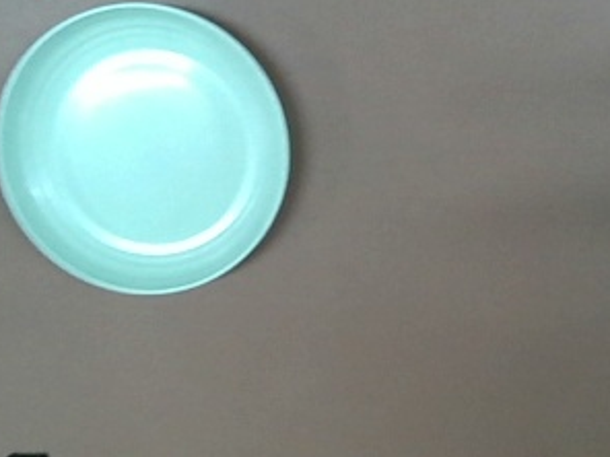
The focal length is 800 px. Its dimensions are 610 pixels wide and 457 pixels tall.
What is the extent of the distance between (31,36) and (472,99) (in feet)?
1.004

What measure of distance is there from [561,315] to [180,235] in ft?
0.923

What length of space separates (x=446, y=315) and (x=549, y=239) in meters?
0.092

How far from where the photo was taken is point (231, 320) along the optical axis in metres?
0.593

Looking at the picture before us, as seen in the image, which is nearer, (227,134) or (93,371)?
(227,134)

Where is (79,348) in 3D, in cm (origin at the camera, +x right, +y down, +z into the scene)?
(-16.8, 9.0, 60.5)

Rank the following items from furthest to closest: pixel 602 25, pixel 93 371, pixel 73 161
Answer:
pixel 93 371 → pixel 73 161 → pixel 602 25

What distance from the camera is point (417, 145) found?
55.3cm

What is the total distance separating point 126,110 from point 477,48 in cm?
24.4

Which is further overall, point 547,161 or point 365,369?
point 365,369

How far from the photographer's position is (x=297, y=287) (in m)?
0.583

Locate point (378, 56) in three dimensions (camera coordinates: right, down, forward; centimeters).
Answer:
(5.0, -11.7, 54.0)

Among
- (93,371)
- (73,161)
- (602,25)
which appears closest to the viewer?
(602,25)

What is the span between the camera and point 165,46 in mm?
541

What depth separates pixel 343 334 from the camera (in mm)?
590

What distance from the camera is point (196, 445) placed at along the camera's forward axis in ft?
2.032

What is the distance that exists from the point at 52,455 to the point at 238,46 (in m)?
0.348

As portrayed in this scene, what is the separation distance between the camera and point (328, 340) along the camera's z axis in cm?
59.2

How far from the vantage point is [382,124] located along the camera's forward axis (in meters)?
0.551

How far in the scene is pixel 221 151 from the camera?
557mm

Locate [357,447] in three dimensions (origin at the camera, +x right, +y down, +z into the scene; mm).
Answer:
(40, 167, 611)

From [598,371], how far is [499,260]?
0.115m

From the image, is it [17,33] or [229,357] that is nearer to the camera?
[17,33]
